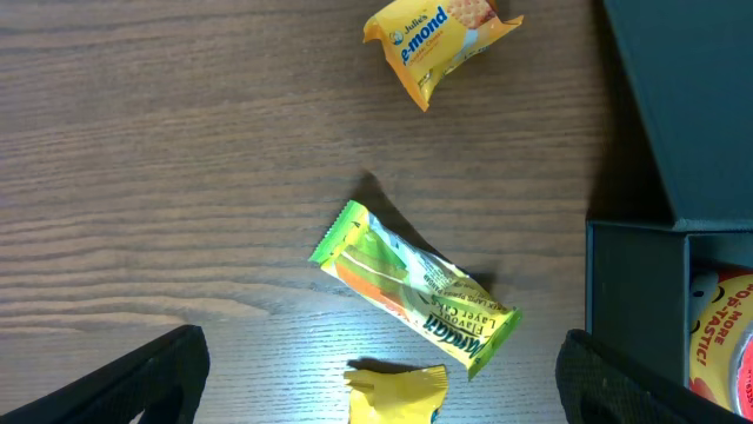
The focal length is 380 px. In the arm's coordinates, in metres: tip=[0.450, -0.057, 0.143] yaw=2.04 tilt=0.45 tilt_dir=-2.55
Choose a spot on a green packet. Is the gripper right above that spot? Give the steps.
Green packet: at (406, 280)
Going straight down, the gripper lands at: (391, 269)
Gap right in the picture ≈ 0.009 m
Gap up in the picture ≈ -0.007 m
Picture right, in the arm's axes = (cos(yaw), sin(yaw)) = (cos(2.04), sin(2.04)) = (-0.452, 0.892)
Picture up, in the arm's axes = (-sin(yaw), cos(yaw)) = (-0.892, -0.452)
Move = gap right × picture right + gap up × picture up = 0.009 × (-0.452, 0.892) + (-0.007) × (-0.892, -0.452) = (0.002, 0.011) m
New position = tip + move = (0.450, -0.057) + (0.002, 0.011) = (0.452, -0.046) m
Distance to move = √(0.002² + 0.011²) = 0.011 m
Lined up (within 0.02 m)? 0.011 < 0.02, so yes
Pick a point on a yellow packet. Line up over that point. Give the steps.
Yellow packet: at (393, 398)
Going straight down, the gripper lands at: (391, 269)
Gap right in the picture ≈ 0.002 m
Gap up in the picture ≈ -0.078 m
Picture right, in the arm's axes = (cos(yaw), sin(yaw)) = (cos(2.04), sin(2.04)) = (-0.452, 0.892)
Picture up, in the arm's axes = (-sin(yaw), cos(yaw)) = (-0.892, -0.452)
Move = gap right × picture right + gap up × picture up = 0.002 × (-0.452, 0.892) + (-0.078) × (-0.892, -0.452) = (0.069, 0.037) m
New position = tip + move = (0.450, -0.057) + (0.069, 0.037) = (0.519, -0.020) m
Distance to move = √(0.069² + 0.037²) = 0.078 m
Already lined up (within 0.02 m)? 0.078 ≥ 0.02, so no
